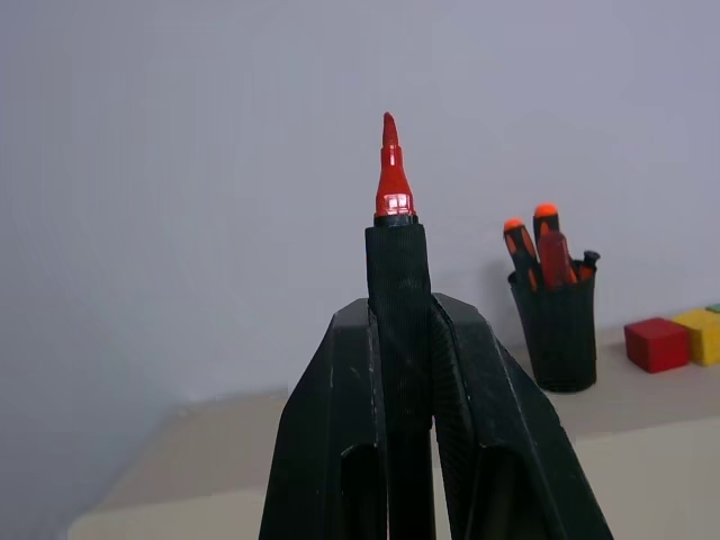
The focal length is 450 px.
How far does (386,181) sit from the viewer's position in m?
0.104

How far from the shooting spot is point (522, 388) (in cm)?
6.8

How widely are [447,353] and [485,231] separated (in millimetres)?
481

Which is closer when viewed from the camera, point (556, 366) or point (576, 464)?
point (576, 464)

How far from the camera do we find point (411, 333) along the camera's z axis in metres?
0.091

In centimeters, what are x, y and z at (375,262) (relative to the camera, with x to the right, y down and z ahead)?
(0.3, -0.2, 9.7)

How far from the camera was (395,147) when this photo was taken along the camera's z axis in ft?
0.351

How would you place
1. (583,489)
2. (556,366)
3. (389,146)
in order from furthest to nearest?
(556,366) → (389,146) → (583,489)

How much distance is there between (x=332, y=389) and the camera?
0.219ft

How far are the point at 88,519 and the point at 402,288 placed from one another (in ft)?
1.546

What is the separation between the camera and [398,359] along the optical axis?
0.090 m

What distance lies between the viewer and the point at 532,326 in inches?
17.70

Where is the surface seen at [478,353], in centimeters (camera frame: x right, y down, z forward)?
(1.9, 1.3, 7.2)

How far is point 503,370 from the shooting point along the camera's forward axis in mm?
69

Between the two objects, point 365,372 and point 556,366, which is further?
point 556,366

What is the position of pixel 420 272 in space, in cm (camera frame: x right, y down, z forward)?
(1.3, 0.0, 9.5)

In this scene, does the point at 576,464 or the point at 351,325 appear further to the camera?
the point at 351,325

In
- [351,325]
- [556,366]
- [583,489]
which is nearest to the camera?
[583,489]

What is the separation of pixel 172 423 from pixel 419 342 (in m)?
0.553

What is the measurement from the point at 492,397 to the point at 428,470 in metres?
0.033

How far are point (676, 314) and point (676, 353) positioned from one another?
125 mm

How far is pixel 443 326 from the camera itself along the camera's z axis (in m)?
0.081
